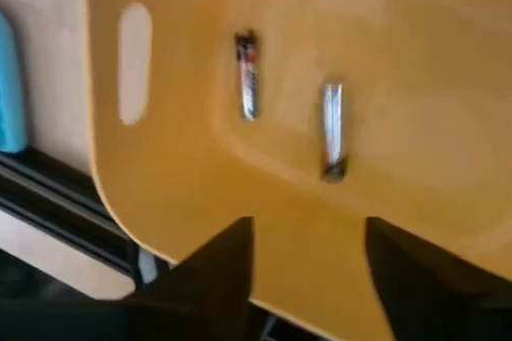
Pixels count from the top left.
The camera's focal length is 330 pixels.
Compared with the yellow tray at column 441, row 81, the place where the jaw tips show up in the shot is lower.
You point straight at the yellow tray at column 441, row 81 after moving 6.3 cm to the right and 4.4 cm up.
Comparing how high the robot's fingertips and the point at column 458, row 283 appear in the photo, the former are higher.
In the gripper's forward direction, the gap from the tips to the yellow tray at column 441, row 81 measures 5.9 cm.
